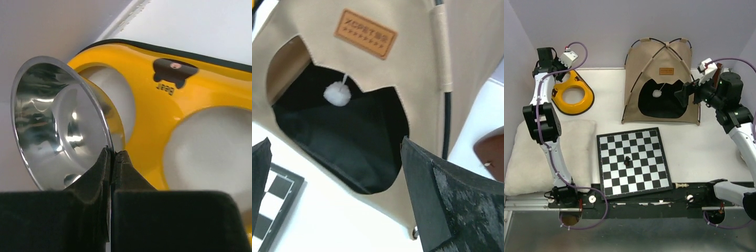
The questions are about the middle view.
**In this wrist-cam shot, is the brown label located at (x=366, y=34) on the left or the right side of the fingers?
[A] left [B] right**
B

**How far am I from the white pom-pom located at (x=337, y=94), measured at the fingertips?
[A] 11 cm [B] 15 cm [C] 22 cm [D] 7 cm**
C

**Do you know how far the fingertips are from the pet tent located at (x=412, y=62)?
[A] 25 cm [B] 13 cm**
B

**gripper pushed 20 cm where it points... still short of the brown label located at (x=366, y=34)?
[A] Yes [B] No**
B

